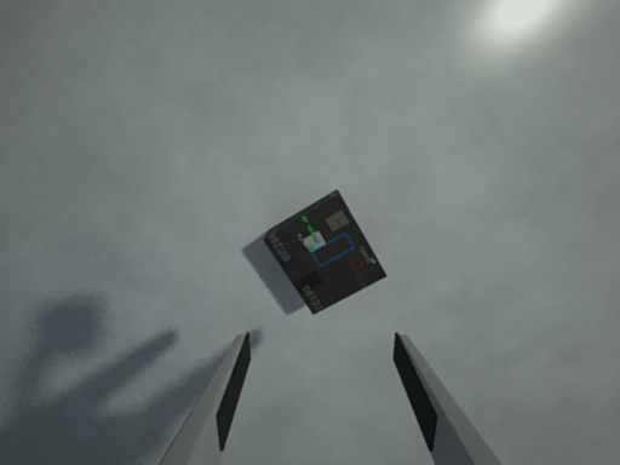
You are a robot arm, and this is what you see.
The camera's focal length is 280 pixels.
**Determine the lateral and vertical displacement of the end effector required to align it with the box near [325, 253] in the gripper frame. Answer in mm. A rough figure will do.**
right by 4mm, then up by 14mm

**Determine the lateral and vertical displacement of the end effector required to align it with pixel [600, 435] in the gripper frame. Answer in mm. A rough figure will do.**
right by 254mm, then down by 167mm

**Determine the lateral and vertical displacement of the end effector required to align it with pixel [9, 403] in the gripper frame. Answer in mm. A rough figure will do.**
left by 276mm, then down by 140mm

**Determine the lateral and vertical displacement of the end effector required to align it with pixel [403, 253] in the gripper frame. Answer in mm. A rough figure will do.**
right by 64mm, then up by 4mm

